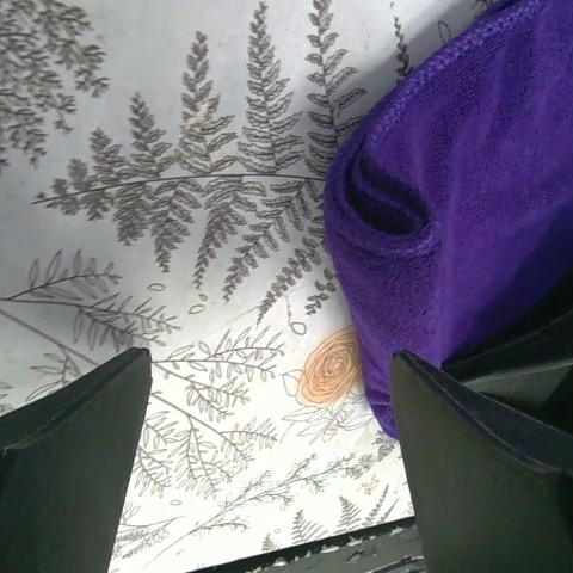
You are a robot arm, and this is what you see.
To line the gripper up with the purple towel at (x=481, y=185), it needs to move 8.1 cm right.
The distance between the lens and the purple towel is 19.8 cm.
